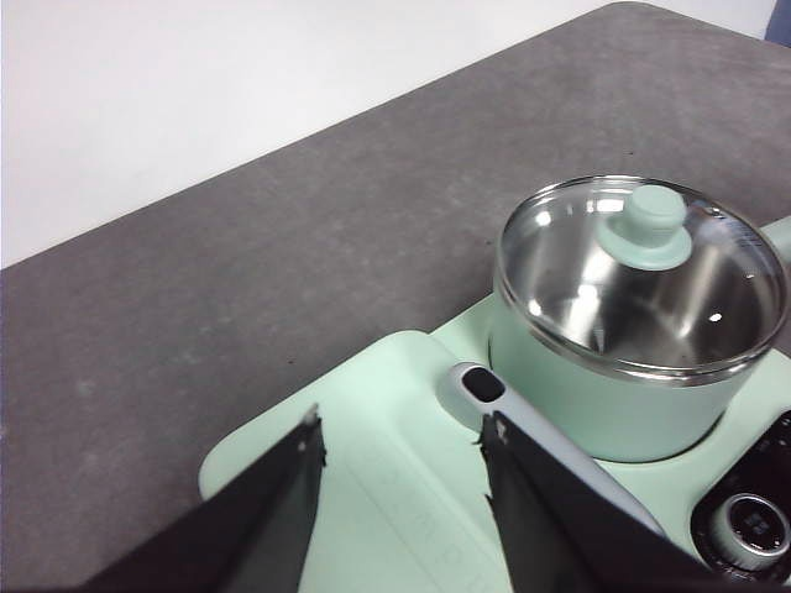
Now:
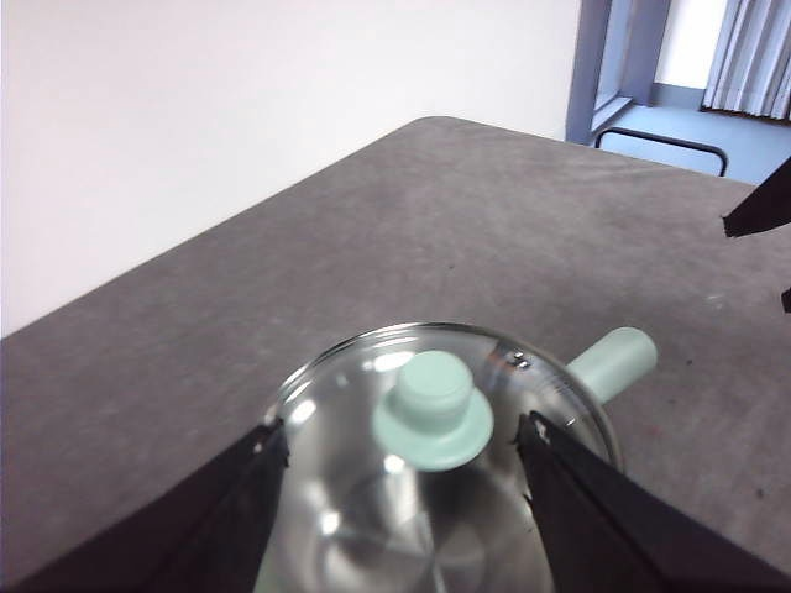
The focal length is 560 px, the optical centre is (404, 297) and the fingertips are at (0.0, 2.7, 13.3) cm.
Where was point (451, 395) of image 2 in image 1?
[669, 216]
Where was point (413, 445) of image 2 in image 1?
[627, 250]
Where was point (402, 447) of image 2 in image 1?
[619, 250]
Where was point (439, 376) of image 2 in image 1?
[661, 201]
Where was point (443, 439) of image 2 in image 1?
[651, 250]
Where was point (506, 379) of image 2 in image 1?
[699, 228]
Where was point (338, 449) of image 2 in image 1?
[552, 266]
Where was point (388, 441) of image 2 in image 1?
[609, 246]
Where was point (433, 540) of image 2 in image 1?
[604, 347]
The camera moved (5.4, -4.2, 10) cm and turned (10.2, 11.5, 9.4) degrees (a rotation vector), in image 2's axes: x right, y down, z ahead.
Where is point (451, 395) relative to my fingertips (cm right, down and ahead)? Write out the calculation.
Same point in image 1: (669, 216)
Lens distortion: small
Without the rotation = (669, 216) rotated by (-10.2, -11.5, -9.4) degrees = (532, 288)
Parallax in y = 288 - 395 = -107 px
Pixels from centre = 288 - 297 = -9 px
Depth = (focal length * move down - pixels from centre * move ahead) / parallax = (560 * (-4.2) - (-9) * 10) / (-107) = (-2352 - (-90)) / (-107) = -2262 / (-107) = 21.1 cm
Right of the camera = (x - centre x) * depth / focal length = (451 - 404) * 21.1 / 560 = 1.8 cm
Down from the camera = (y - centre y) * depth / focal length = (395 - 297) * 21.1 / 560 = 3.7 cm
Offset = (right, down, depth) - fingertips = (1.8, 3.7, 21.1) - (0.0, 2.7, 13.3) = (1.8, 1.0, 7.8) cm
Would the fingertips close on that exact spot? no
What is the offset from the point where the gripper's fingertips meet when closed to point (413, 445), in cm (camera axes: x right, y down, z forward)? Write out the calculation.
Same point in image 1: (627, 250)
Lens distortion: small
Without the rotation = (627, 250) rotated by (-10.2, -11.5, -9.4) degrees = (503, 325)
Parallax in y = 325 - 445 = -120 px
Pixels from centre = 325 - 297 = 28 px
Depth = (focal length * move down - pixels from centre * move ahead) / parallax = (560 * (-4.2) - 28 * 10) / (-120) = (-2352 - 280) / (-120) = -2632 / (-120) = 21.9 cm
Right of the camera = (x - centre x) * depth / focal length = (413 - 404) * 21.9 / 560 = 0.4 cm
Down from the camera = (y - centre y) * depth / focal length = (445 - 297) * 21.9 / 560 = 5.8 cm
Offset = (right, down, depth) - fingertips = (0.4, 5.8, 21.9) - (0.0, 2.7, 13.3) = (0.4, 3.1, 8.6) cm
Would the fingertips close on that exact spot? no
